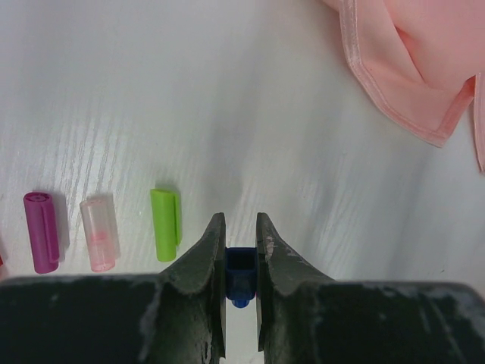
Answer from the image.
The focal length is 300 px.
Question: An arm moving in from the image's left side grabs the first object it reaches horizontally. Which is it, the lime cap seen at (x=166, y=235) or the blue cap seen at (x=240, y=264)?
Answer: The lime cap

Question: Suppose someone rolled the lime cap seen at (x=166, y=235) directly at the blue cap seen at (x=240, y=264). Would it head toward the right or left of the photo?
Answer: Right

Question: Does hugging the right side of the frame give less or more clearance from the pink cloth seen at (x=409, y=68) than hugging the left side?
Answer: Less

